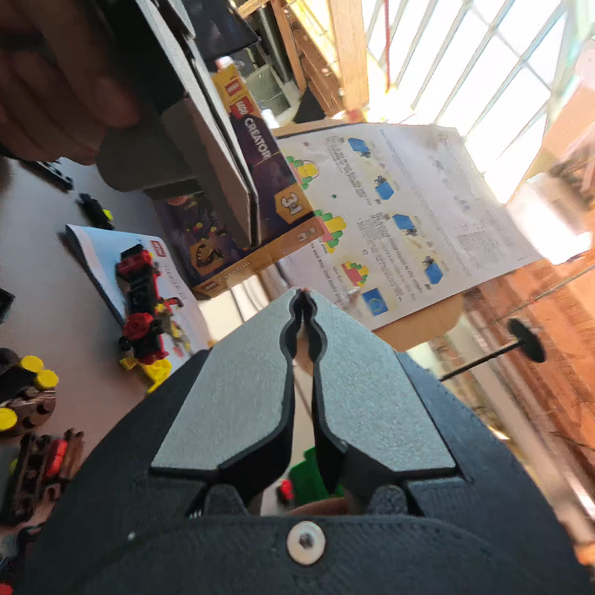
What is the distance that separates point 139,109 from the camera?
0.146m

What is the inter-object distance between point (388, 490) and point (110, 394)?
0.518 ft

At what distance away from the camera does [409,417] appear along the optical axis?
73 mm

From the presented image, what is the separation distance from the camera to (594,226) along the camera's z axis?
10.980ft

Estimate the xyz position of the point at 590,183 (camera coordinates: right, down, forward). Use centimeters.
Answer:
(258.5, -98.5, 286.3)

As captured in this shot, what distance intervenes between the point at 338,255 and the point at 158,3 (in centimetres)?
28.0

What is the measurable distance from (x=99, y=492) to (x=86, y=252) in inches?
7.19

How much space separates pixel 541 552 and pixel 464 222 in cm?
50.6

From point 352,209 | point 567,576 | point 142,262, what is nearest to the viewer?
point 567,576

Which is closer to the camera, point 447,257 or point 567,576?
point 567,576

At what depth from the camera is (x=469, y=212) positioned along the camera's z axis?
505 mm

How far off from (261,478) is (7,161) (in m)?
0.228

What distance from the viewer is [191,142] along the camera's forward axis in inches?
5.59

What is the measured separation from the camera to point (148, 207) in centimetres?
32.7

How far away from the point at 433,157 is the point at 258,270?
380 millimetres

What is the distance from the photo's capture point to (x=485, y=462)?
0.062m

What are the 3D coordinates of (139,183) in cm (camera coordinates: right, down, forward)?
(-7.4, -5.3, 15.8)

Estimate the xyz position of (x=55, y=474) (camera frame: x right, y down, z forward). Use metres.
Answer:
(-0.090, 0.066, 0.117)

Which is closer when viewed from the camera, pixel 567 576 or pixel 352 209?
pixel 567 576

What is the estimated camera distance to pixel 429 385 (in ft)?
0.270

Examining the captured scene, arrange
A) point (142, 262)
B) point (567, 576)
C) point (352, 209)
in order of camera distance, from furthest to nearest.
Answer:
point (352, 209)
point (142, 262)
point (567, 576)

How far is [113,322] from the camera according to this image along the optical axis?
19.7cm
